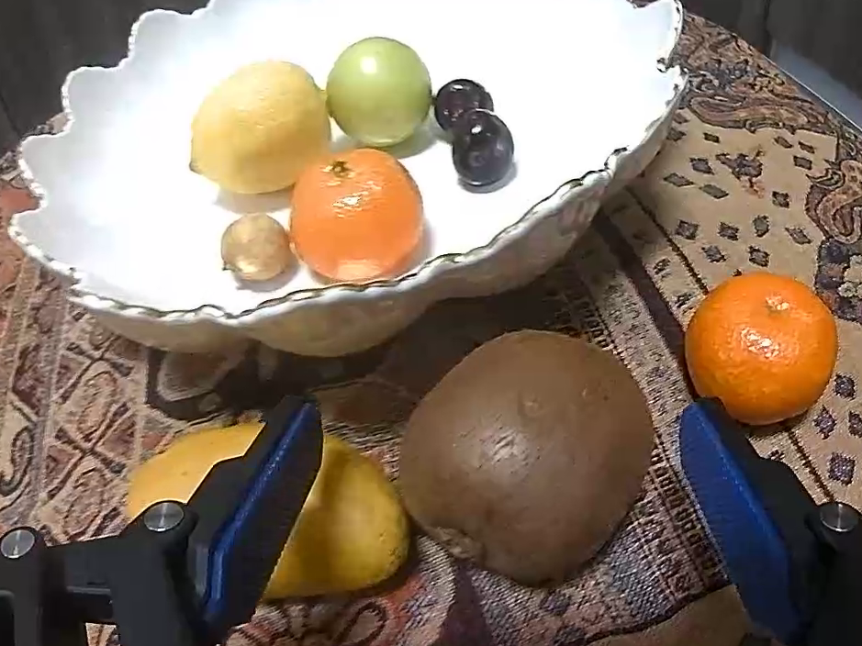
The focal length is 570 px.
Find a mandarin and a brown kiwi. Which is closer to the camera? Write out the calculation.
Mandarin: at (357, 214), depth: about 17.4 cm
Brown kiwi: at (526, 452), depth: about 11.0 cm
Depths: 11.0 < 17.4
Closer to the camera: brown kiwi
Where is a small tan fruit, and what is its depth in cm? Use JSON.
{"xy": [255, 246], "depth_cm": 18.2}
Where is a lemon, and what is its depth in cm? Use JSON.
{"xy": [258, 127], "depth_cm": 19.6}
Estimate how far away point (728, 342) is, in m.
0.14
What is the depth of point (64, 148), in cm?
19.1
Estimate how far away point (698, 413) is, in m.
0.10
